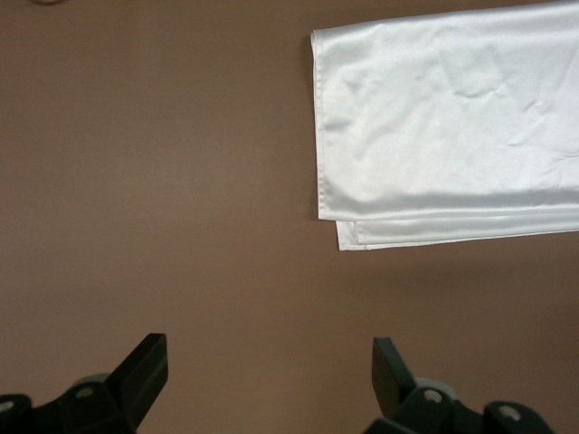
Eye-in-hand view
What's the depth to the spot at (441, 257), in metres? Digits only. 0.580
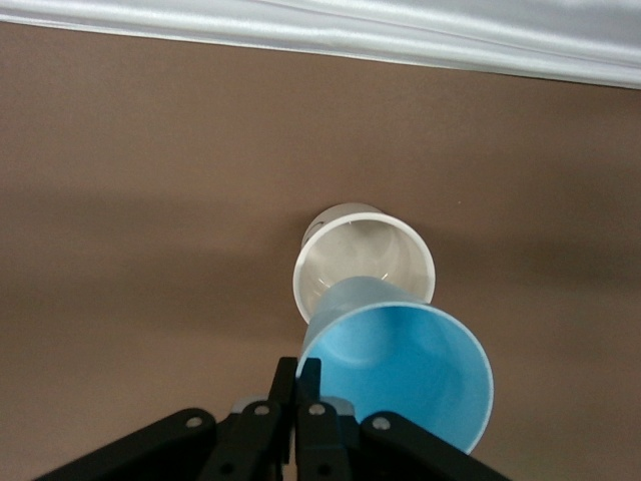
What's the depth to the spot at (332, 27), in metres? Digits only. 0.292
